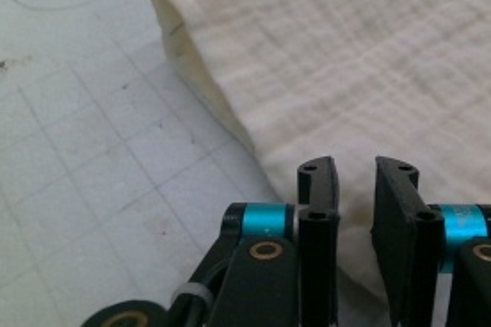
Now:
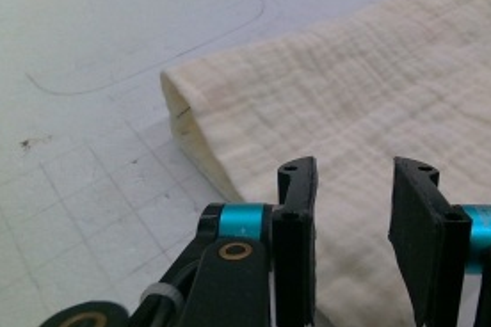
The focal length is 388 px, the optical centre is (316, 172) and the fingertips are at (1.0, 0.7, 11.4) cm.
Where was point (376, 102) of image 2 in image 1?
[404, 20]
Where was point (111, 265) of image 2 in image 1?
[98, 201]
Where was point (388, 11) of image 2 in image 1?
out of view
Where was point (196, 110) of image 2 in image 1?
[189, 23]
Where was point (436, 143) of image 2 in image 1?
[474, 69]
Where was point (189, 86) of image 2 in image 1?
out of view
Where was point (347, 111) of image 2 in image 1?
[370, 29]
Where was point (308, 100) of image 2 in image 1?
[324, 15]
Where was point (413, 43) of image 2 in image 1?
out of view
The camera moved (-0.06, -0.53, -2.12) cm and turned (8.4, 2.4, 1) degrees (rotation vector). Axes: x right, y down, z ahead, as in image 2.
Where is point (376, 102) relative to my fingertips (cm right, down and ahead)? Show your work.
Match in image 1: (404, 20)
Lens distortion: small
With the camera's turn undone = (404, 20) rotated by (-8.4, -2.4, -1) degrees = (381, 82)
Shift in y = 82 − 102 = -20 px
Pixels from centre = 82 − 172 = -90 px
Depth = (focal length × move down − pixels from centre × move ahead) / shift = (388 × (-0.53) − (-90) × (-2.12)) / (-20) = (-205.64 − 190.8) / (-20) = -396.44 / (-20) = 19.8 cm
Right of the camera = (x − centre x) × depth / focal length = (376 − 316) × 19.8 / 388 = 3.1 cm
Down from the camera = (y − centre y) × depth / focal length = (102 − 172) × 19.8 / 388 = -3.6 cm
From the fingertips = (right, down, depth) − fingertips = (3.1, -3.6, 19.8) − (1.0, 0.7, 11.4) = (2.1, -4.3, 8.4) cm
Between the fingers? no
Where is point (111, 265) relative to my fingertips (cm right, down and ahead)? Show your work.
Match in image 1: (98, 201)
Lens distortion: small
With the camera's turn undone = (98, 201) rotated by (-8.4, -2.4, -1) degrees = (72, 265)
Shift in x = 72 − 111 = -39 px
Pixels from centre = 72 − 316 = -244 px
Depth = (focal length × move right − pixels from centre × move ahead) / shift = (388 × (-0.06) − (-244) × (-2.12)) / (-39) = (-23.28 − 517.28) / (-39) = -540.56 / (-39) = 13.9 cm
Right of the camera = (x − centre x) × depth / focal length = (111 − 316) × 13.9 / 388 = -7.3 cm
Down from the camera = (y − centre y) × depth / focal length = (265 − 172) × 13.9 / 388 = 3.3 cm
From the fingertips = (right, down, depth) − fingertips = (-7.3, 3.3, 13.9) − (1.0, 0.7, 11.4) = (-8.3, 2.6, 2.5) cm
Between the fingers? no
